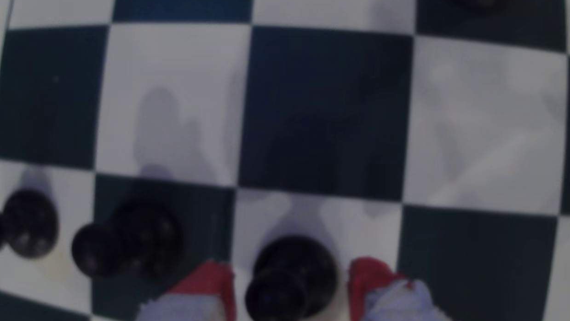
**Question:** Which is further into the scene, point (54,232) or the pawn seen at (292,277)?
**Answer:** point (54,232)

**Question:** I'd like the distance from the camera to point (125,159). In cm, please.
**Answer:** about 12.9 centimetres

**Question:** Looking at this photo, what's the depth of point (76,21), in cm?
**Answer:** about 13.2 centimetres

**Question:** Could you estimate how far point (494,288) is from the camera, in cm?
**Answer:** about 11.5 centimetres

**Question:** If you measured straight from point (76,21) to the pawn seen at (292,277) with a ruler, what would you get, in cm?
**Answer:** about 8.5 centimetres

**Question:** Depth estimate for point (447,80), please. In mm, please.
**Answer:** about 117 millimetres

